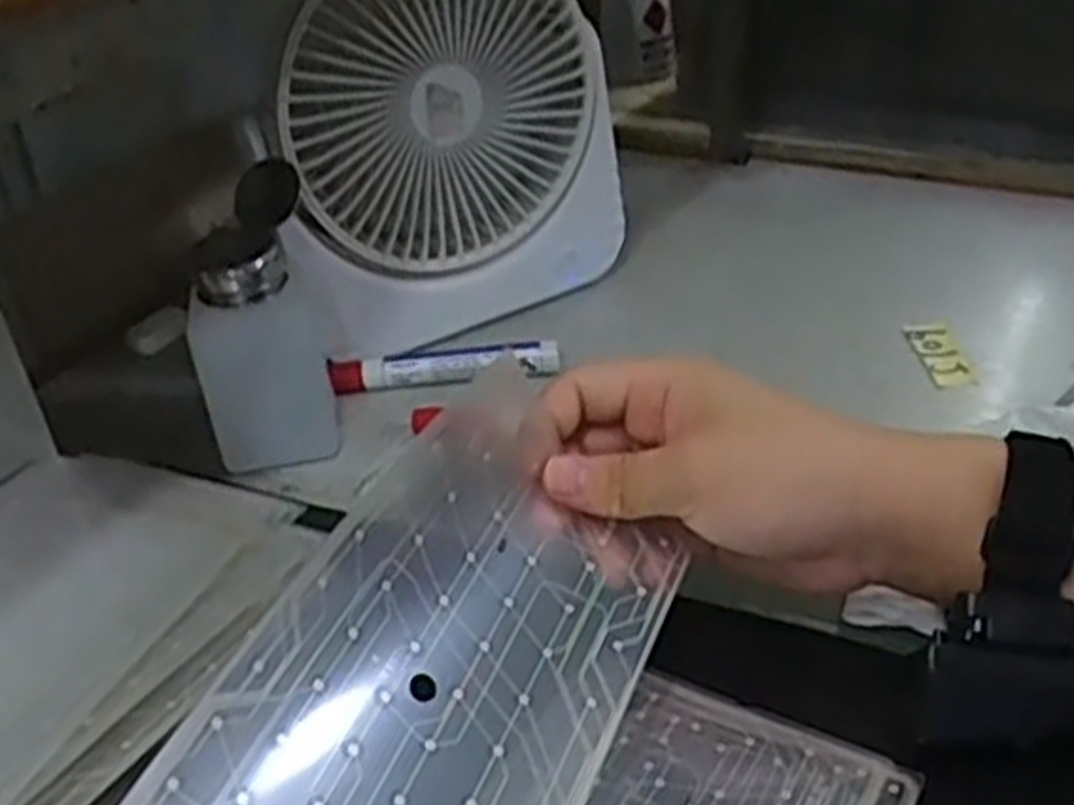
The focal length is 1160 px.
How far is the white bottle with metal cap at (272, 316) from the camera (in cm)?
53.2
